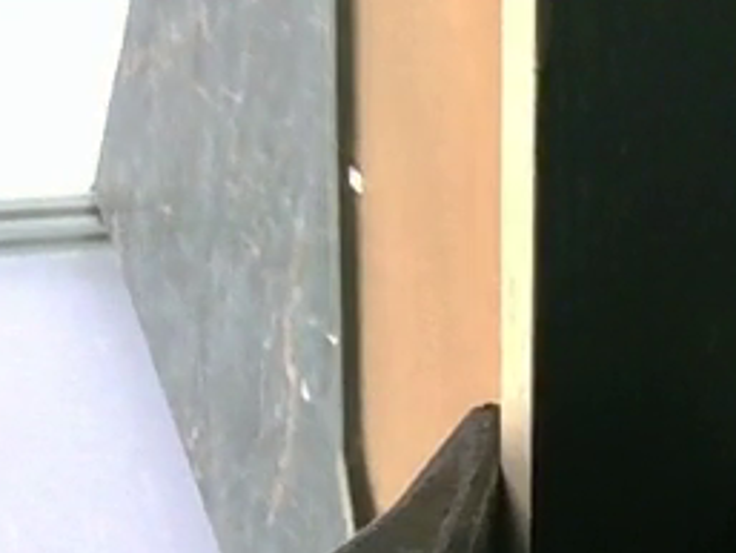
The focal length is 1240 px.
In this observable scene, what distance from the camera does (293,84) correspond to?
24.00 inches

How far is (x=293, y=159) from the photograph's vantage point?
2.025 feet

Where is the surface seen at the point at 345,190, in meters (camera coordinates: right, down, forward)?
(-0.008, -0.038, 0.560)

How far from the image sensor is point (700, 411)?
111 millimetres

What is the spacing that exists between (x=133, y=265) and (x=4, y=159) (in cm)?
14.7

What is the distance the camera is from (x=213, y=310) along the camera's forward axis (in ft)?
2.401

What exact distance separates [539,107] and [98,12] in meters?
0.798

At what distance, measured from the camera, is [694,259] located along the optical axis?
0.108m

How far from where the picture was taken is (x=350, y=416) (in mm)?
571

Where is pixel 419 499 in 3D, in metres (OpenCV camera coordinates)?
(0.005, 0.020, 0.112)

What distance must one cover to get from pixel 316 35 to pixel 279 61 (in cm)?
4.6

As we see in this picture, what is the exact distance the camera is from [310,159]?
0.600 m

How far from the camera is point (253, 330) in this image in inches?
26.84

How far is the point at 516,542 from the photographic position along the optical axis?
4.49 inches

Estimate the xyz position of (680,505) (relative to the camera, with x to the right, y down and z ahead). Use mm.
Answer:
(29, 21, 112)
